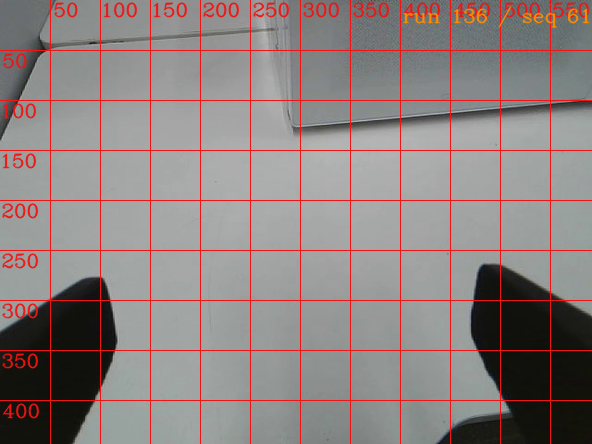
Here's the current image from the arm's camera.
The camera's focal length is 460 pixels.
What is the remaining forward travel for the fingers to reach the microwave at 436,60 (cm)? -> 41.4
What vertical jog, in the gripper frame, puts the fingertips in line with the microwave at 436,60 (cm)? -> 3.9 up
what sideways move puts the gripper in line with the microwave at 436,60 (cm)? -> 15.9 right
